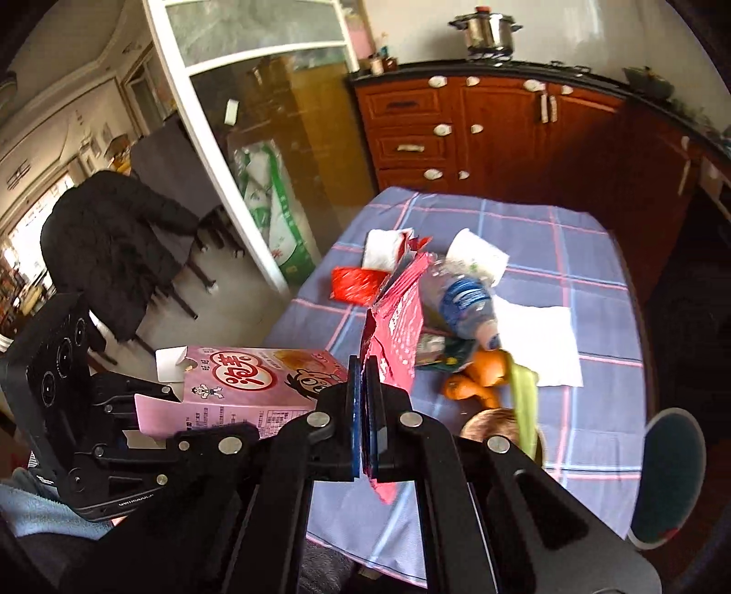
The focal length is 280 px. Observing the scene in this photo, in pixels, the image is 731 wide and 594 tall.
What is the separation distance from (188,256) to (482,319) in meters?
1.396

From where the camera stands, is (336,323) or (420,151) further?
(420,151)

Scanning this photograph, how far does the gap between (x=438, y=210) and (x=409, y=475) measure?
1.967ft

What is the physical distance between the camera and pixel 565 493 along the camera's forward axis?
0.140 ft

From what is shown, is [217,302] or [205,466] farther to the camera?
[217,302]

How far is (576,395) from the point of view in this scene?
10.24 inches

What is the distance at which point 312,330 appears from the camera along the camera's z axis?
44.1 cm

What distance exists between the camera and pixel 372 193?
147.4cm

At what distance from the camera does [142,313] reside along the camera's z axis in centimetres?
92.4

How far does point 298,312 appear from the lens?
0.475 m

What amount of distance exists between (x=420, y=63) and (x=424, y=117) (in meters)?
0.526

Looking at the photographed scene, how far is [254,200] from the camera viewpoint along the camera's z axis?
3.778ft

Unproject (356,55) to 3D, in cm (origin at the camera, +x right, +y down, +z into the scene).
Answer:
(-2.6, -116.9, 100.2)

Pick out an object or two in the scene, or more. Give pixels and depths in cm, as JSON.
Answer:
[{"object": "crumpled red wrapper", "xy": [354, 283], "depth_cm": 45.6}, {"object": "blue label", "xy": [462, 297], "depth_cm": 31.6}, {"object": "pale green strip", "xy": [526, 402], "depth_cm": 23.8}, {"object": "worktop", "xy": [571, 220], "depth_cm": 47.5}]

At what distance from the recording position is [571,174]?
0.880 metres

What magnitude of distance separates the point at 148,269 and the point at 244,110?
801mm

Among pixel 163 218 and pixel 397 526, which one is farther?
pixel 163 218

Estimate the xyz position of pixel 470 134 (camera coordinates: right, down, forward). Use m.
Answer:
(0.466, -0.690, 0.997)
